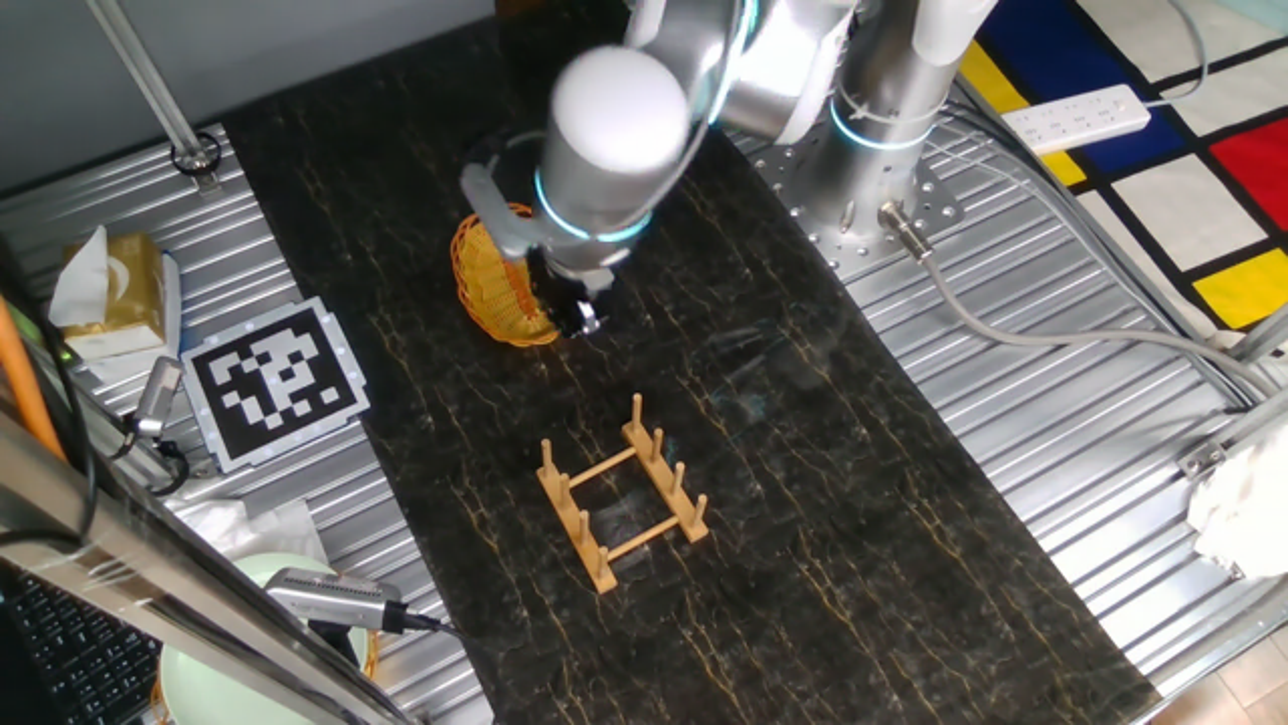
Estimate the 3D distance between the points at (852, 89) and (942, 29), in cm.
14.5
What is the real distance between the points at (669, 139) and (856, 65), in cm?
48.5
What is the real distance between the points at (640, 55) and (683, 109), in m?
0.044
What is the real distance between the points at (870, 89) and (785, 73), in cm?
34.8
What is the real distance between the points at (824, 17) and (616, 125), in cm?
20.3
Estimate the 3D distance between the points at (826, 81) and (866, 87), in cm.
33.4
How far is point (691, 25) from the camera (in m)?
0.677
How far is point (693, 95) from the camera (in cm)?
61.3
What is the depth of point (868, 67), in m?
0.998
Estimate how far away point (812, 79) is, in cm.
70.7
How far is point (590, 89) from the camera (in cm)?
59.6
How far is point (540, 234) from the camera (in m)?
0.794
